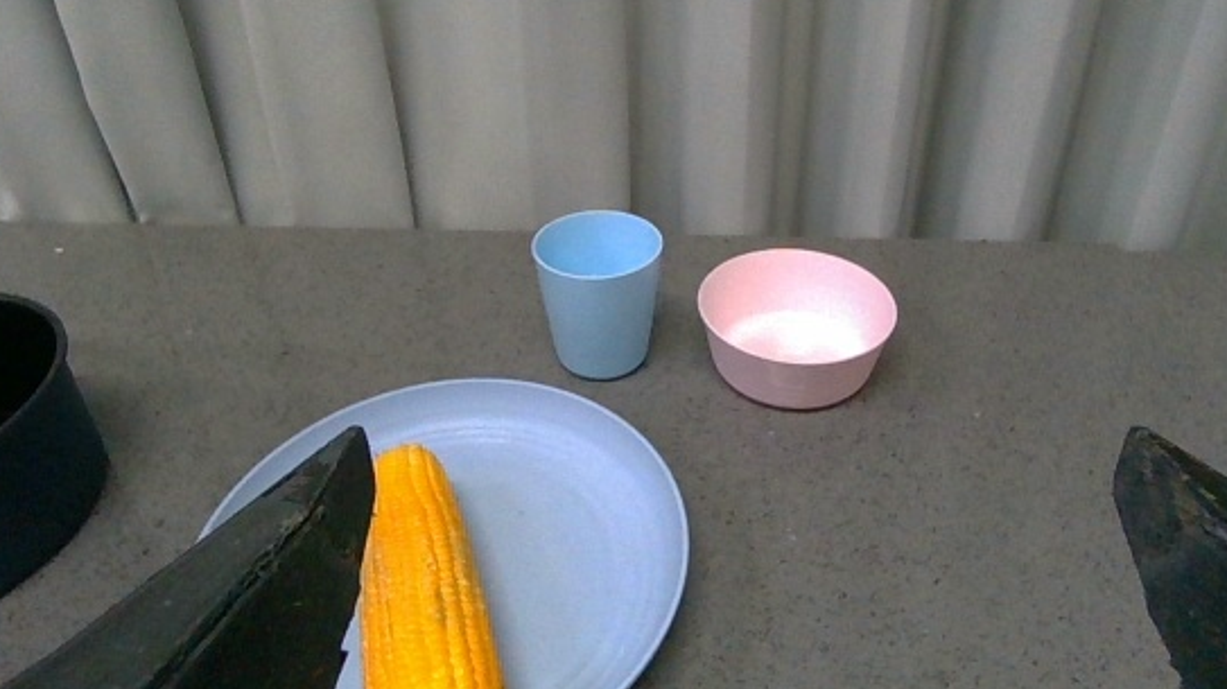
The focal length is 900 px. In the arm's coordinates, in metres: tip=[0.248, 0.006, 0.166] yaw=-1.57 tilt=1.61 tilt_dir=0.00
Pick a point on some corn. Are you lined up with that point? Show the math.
Corn: at (430, 649)
Spot straight below the gripper: below the picture
Error right in the picture ≈ -0.097 m
Error up in the picture ≈ 0.150 m
Picture right, in the arm's axes = (cos(yaw), sin(yaw)) = (cos(-1.57), sin(-1.57)) = (0.001, -1.000)
Picture up, in the arm's axes = (-sin(yaw), cos(yaw)) = (1.000, 0.001)
Move = error right · picture right + error up · picture up = -0.097 · (0.001, -1.000) + 0.150 · (1.000, 0.001) = (0.150, 0.097) m
Goal = tip + move = (0.248, 0.006) + (0.150, 0.097) = (0.398, 0.103) m
Distance to move = √(0.150² + 0.097²) = 0.179 m
Lined up (within 0.02 m)? 0.179 ≥ 0.02, so no
